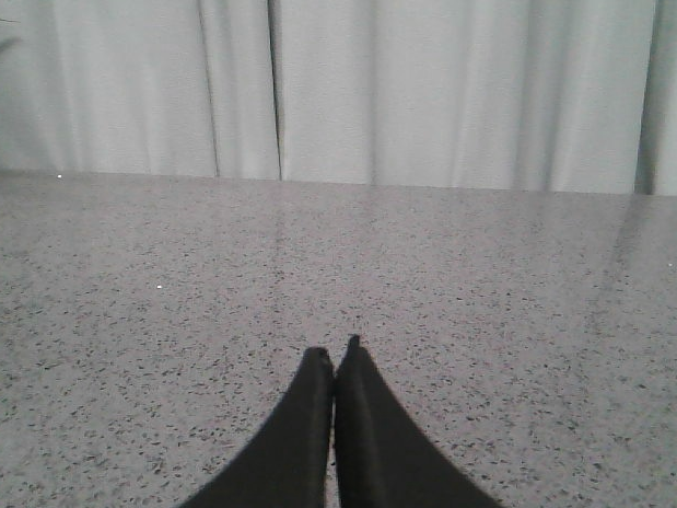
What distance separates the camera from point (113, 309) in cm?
33.9

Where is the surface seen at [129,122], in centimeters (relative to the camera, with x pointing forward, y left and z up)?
(59.7, 23.2, 14.7)

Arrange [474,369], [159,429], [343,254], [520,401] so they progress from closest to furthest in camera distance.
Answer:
1. [159,429]
2. [520,401]
3. [474,369]
4. [343,254]

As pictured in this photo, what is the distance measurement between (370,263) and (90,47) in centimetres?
39.1

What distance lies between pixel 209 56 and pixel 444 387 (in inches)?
17.41

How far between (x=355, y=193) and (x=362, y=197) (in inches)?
0.58

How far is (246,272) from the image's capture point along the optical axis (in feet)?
1.29

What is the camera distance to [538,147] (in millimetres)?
606

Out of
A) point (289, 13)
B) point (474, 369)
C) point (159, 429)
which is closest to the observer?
point (159, 429)

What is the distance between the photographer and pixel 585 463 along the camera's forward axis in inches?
9.11

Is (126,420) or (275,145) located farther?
(275,145)

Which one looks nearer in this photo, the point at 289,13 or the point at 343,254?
the point at 343,254

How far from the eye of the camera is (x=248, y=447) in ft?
0.25

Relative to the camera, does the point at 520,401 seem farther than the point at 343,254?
No

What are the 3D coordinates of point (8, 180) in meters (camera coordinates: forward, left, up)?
(0.588, 0.359, 0.080)

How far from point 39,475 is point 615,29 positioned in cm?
60.3

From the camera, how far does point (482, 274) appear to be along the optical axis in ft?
1.32

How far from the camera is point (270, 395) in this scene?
0.870 feet

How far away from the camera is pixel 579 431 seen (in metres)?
0.25

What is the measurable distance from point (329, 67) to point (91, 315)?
0.35 meters

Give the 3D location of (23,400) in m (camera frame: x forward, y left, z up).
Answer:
(0.258, 0.148, -0.068)

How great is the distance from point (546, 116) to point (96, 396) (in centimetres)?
52.6

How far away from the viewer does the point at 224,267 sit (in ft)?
1.31
